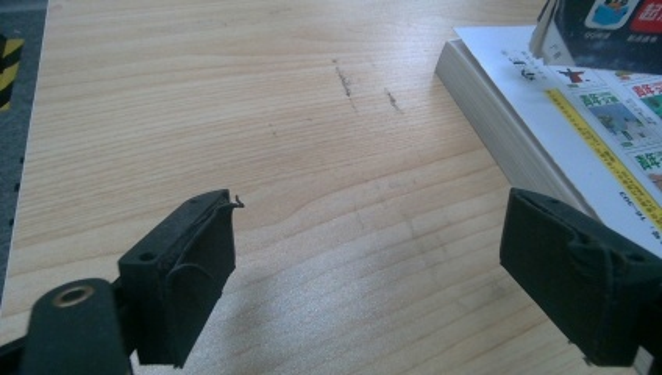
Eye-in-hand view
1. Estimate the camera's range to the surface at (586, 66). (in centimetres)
Estimated at 13.6 cm.
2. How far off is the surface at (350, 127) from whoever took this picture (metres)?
Somewhere near 0.165 m.
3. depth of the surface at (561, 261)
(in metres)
Approximately 0.075 m.
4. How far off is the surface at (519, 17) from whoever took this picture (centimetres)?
Roughly 22.6 cm.
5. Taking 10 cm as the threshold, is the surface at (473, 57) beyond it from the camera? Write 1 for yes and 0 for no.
1
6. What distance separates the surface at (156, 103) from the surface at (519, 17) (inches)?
~9.1 in
